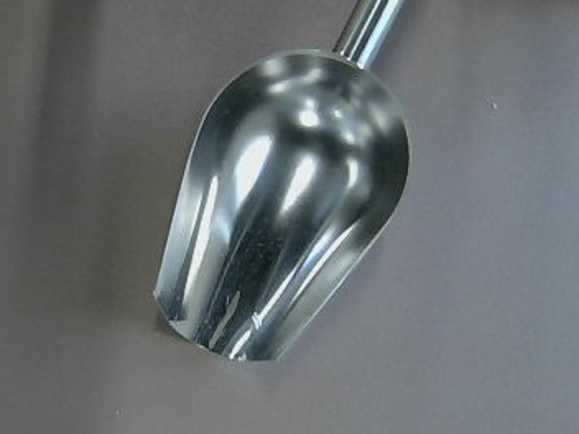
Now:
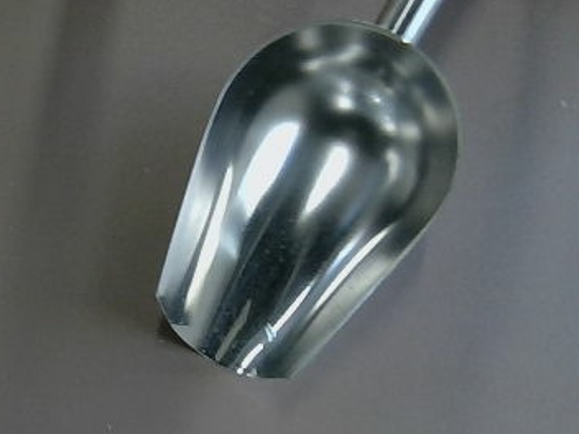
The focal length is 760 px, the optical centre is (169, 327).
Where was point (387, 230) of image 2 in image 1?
[352, 227]
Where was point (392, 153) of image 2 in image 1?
[352, 159]
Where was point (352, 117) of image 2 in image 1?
[317, 130]
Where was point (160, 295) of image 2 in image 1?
[157, 293]
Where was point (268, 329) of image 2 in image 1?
[255, 318]
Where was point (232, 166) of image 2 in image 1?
[216, 178]
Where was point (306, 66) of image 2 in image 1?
[274, 88]
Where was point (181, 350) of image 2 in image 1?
[177, 341]
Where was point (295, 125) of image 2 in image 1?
[267, 139]
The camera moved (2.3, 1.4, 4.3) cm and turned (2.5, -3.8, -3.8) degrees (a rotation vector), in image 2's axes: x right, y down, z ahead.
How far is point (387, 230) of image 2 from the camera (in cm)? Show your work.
In image 1: (352, 227)
Lens distortion: small
Without the rotation = (352, 227) rotated by (-2.5, 3.8, 3.8) degrees = (411, 273)
Disparity in y = 273 - 230 = 43 px
Pixels from centre = 273 - 327 = -54 px
Depth = (focal length * move down - pixels from centre * move ahead) / disparity = (760 * 1.4 - (-54) * 4.3) / 43 = (1064 - (-232.2)) / 43 = 1296.2 / 43 = 30.1 cm
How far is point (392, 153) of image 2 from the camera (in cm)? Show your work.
In image 1: (352, 159)
Lens distortion: small
Without the rotation = (352, 159) rotated by (-2.5, 3.8, 3.8) degrees = (414, 205)
Disparity in y = 205 - 153 = 52 px
Pixels from centre = 205 - 327 = -122 px
Depth = (focal length * move down - pixels from centre * move ahead) / disparity = (760 * 1.4 - (-122) * 4.3) / 52 = (1064 - (-524.6)) / 52 = 1588.6 / 52 = 30.5 cm
